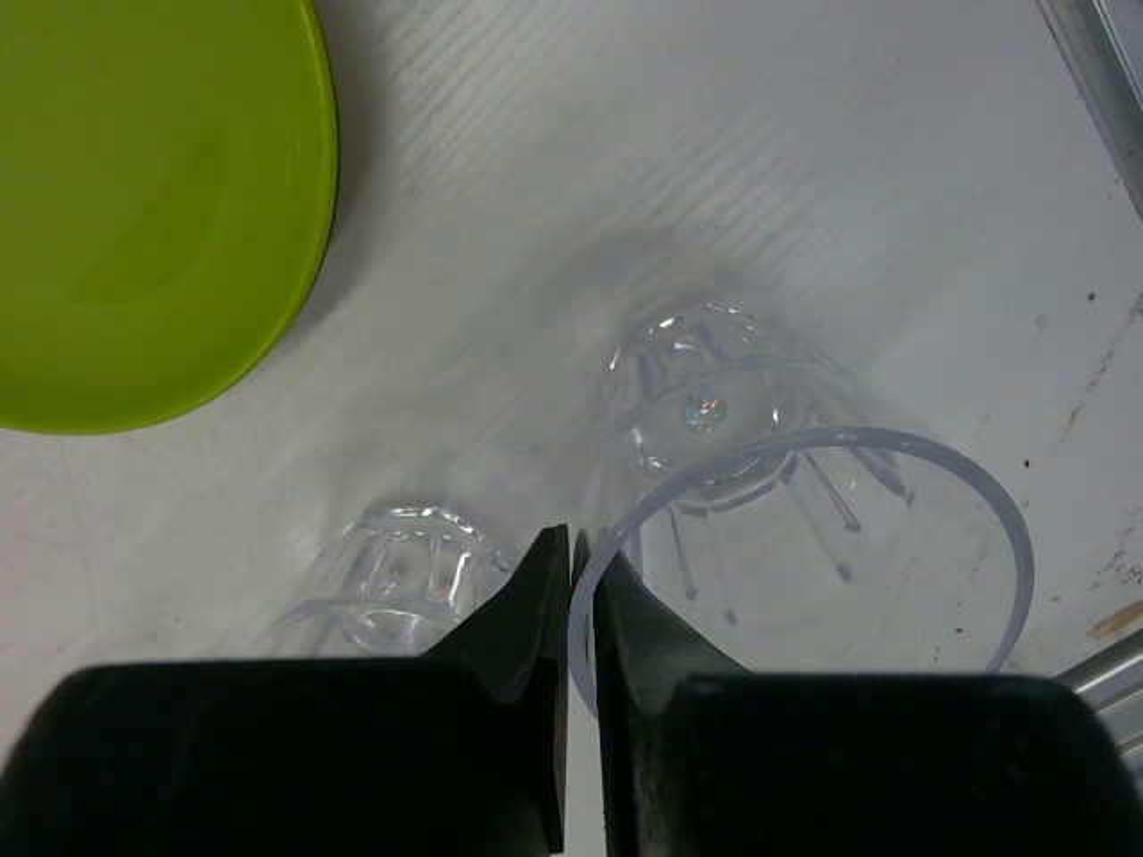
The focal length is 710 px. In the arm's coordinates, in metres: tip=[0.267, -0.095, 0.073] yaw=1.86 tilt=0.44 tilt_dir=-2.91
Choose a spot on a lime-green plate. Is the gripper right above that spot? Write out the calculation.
Lime-green plate: pixel (168, 133)
Going straight down, the gripper lands at: (575, 405)
Error right in the image ~ -0.093 m
Error up in the image ~ 0.077 m
Image right, in the arm's axes = (cos(yaw), sin(yaw)) = (cos(1.86), sin(1.86)) = (-0.285, 0.958)
Image up, in the arm's axes = (-sin(yaw), cos(yaw)) = (-0.958, -0.285)
Move = error right * image right + error up * image up = -0.093 * (-0.285, 0.958) + 0.077 * (-0.958, -0.285) = (-0.047, -0.111) m
Goal = tip + move = (0.267, -0.095) + (-0.047, -0.111) = (0.220, -0.206) m
Distance to move = sqrt((-0.047)**2 + (-0.111)**2) = 0.121 m
Lined up (within 0.02 m)? 0.121 >= 0.02, so no
